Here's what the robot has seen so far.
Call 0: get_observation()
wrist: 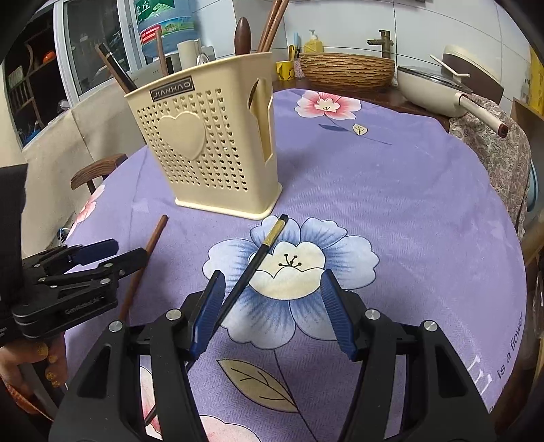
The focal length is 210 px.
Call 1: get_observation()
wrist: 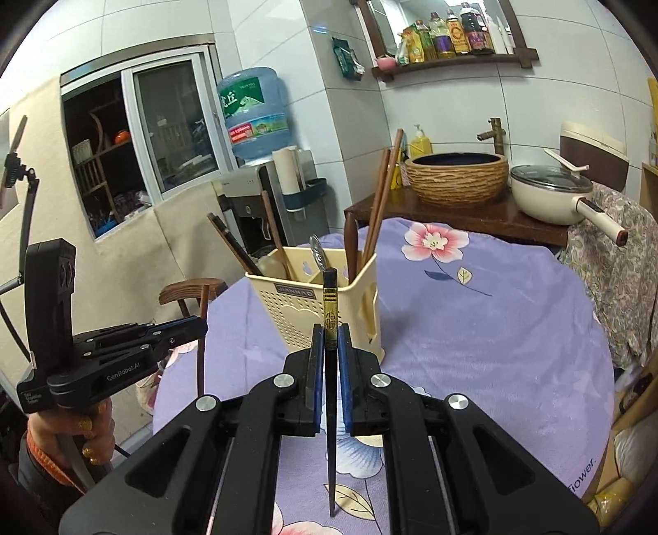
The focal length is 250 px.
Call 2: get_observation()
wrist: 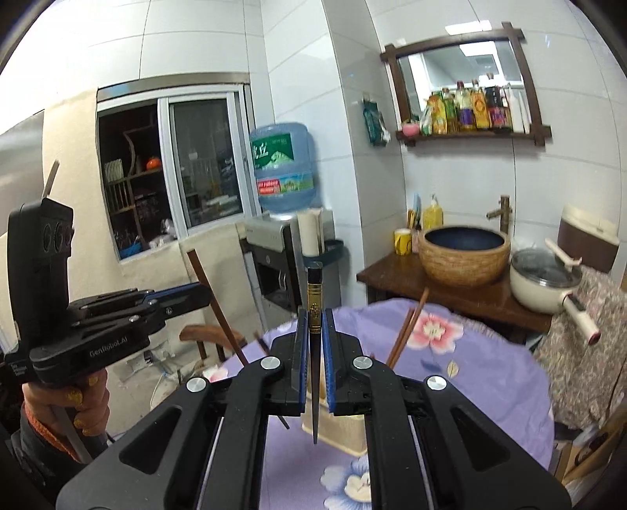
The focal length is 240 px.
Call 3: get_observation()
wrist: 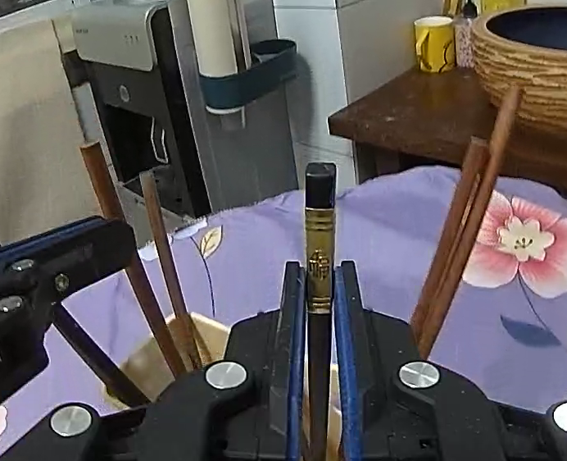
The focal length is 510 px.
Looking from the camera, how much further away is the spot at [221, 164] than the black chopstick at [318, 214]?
About 84.3 cm
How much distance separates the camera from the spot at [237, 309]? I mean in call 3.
About 49.8 cm
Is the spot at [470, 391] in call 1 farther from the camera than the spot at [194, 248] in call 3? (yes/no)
No
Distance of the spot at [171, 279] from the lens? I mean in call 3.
About 27.2 cm
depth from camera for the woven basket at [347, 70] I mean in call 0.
About 52.1 cm
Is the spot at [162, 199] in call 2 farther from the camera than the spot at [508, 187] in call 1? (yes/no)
Yes
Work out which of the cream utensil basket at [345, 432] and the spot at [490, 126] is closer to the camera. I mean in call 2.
The cream utensil basket at [345, 432]
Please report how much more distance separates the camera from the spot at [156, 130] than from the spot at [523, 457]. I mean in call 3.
About 87.8 cm
